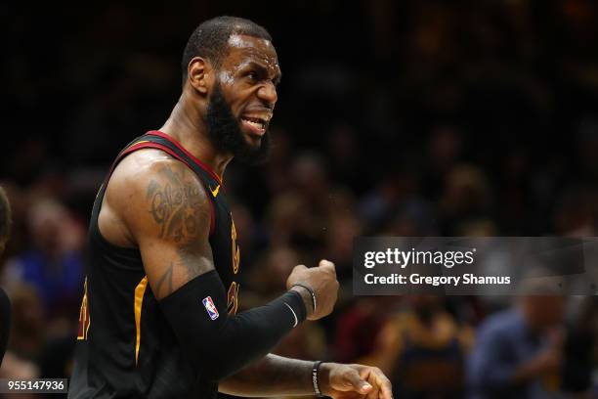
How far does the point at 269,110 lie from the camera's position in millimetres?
6754

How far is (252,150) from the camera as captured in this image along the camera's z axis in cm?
675

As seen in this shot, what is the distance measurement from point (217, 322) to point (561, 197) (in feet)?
15.0

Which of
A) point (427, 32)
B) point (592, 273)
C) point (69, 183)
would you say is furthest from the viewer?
point (427, 32)

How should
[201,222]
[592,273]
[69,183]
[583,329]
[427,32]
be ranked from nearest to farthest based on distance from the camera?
[201,222]
[592,273]
[583,329]
[69,183]
[427,32]

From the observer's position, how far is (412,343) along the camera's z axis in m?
9.47

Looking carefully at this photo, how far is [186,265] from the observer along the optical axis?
19.2ft

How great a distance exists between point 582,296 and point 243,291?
5.48ft

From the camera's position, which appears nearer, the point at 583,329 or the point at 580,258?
the point at 580,258

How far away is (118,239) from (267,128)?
1043 mm

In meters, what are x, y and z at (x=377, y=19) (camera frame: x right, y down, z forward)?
(0.62, -1.42, 16.00)

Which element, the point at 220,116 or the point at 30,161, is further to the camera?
the point at 30,161

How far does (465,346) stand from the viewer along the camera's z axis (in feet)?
32.9

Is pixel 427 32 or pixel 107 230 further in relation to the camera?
pixel 427 32

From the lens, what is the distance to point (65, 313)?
984cm

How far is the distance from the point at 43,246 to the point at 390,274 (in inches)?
175

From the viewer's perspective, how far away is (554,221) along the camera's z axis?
28.8ft

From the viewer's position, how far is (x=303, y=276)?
695cm

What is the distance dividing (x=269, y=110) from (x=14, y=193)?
14.7 feet

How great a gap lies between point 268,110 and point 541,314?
9.82ft

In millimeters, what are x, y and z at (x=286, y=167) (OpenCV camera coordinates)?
(-78, -203, 13008)

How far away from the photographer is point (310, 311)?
6730 millimetres

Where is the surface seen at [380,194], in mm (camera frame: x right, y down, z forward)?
(473, -31, 11781)
